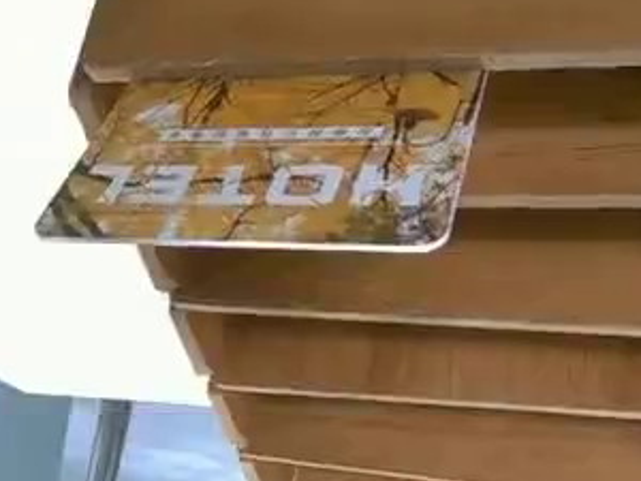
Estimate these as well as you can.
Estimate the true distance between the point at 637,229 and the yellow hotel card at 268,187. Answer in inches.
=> 3.0
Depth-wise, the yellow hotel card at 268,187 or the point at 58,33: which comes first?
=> yellow hotel card at 268,187
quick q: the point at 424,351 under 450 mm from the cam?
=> Yes.
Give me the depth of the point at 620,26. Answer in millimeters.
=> 126
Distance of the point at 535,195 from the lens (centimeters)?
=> 14.6
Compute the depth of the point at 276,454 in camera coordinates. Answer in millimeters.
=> 208
